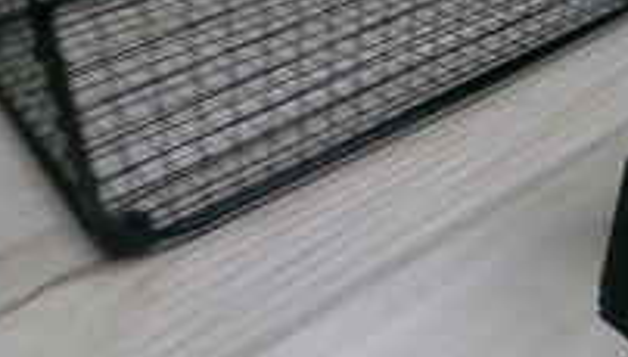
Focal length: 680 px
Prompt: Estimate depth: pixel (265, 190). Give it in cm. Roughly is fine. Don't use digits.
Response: twenty-four centimetres

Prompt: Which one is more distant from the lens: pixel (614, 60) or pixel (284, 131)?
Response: pixel (614, 60)

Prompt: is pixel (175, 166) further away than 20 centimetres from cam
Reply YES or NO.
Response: YES

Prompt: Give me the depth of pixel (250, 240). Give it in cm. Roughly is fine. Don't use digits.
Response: twenty-three centimetres

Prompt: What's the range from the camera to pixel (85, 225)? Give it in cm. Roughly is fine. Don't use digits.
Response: twenty-four centimetres

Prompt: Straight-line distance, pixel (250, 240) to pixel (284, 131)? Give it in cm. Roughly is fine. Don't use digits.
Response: six centimetres

